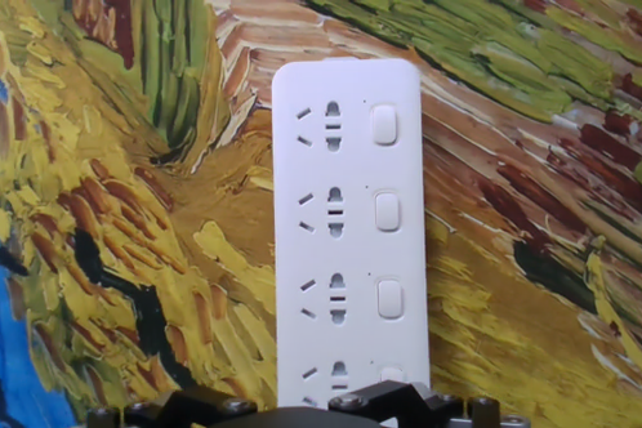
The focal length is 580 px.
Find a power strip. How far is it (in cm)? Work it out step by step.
Pixel: (347, 232)
Edge pixels: (275, 234), (424, 231)
Span in pixels = √((424 − 275)² + (234 − 231)²) = 149 px
Physical span ≈ 7.2 cm
Depth = focal length × physical span / span in pixels = 580 × 7.2 / 149 = 28.0 cm
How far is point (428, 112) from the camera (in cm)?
31.0
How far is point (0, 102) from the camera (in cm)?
31.2
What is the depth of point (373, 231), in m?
0.279
